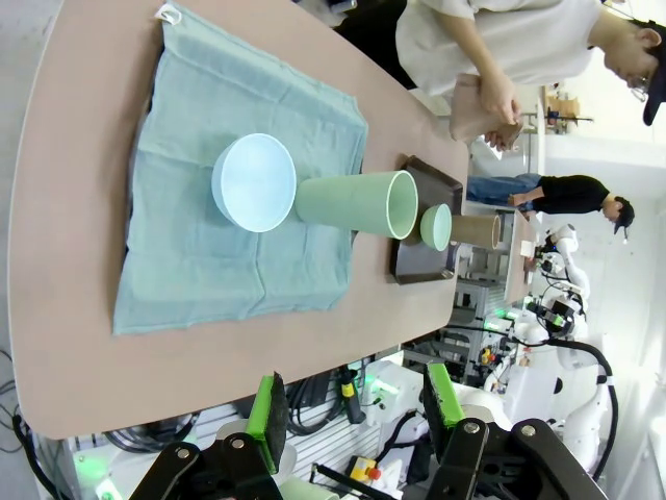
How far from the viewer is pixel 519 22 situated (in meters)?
0.623

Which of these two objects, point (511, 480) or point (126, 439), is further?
point (126, 439)

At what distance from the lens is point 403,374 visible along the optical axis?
3.705 ft

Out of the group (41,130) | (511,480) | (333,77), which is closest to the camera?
(511,480)

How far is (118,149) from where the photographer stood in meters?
0.335

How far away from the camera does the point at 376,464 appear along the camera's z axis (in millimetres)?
1163

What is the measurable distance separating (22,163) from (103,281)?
0.148 m

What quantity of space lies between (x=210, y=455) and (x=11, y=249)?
0.297 metres

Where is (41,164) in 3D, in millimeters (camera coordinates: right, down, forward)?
(-258, -85, 265)

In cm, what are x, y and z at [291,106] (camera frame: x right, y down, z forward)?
(-4.9, -21.8, 51.4)

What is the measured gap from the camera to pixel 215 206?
44.0 centimetres

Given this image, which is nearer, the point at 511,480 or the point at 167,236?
the point at 511,480

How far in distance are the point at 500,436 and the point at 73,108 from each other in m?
0.397

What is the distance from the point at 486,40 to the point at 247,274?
71.3cm

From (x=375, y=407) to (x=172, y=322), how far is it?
33.99 inches

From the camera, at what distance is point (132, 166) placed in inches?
13.62

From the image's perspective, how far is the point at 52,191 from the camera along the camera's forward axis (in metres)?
0.281

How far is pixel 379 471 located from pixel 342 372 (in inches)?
18.54

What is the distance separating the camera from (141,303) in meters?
0.369

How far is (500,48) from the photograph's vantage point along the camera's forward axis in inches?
27.57

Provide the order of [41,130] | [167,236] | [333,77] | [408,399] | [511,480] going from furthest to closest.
1. [408,399]
2. [333,77]
3. [167,236]
4. [41,130]
5. [511,480]

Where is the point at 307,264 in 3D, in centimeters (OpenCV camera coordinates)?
(-2.9, 0.9, 58.3)

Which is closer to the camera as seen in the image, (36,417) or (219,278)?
(36,417)
